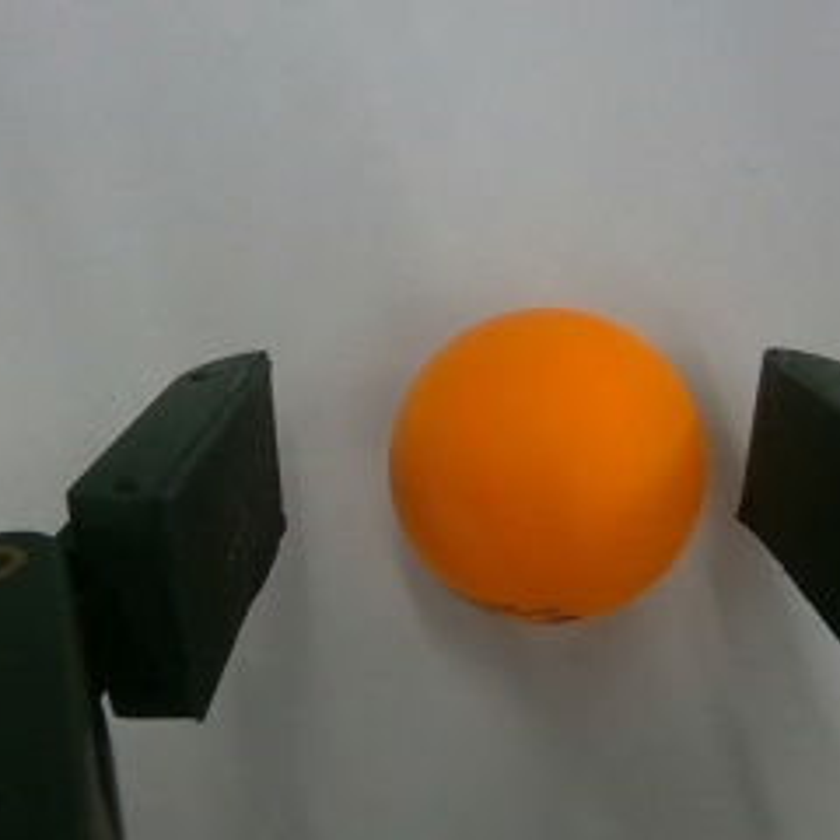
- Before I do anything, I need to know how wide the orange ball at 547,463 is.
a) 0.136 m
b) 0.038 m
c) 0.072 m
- b
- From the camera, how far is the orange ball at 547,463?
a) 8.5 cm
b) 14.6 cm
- a
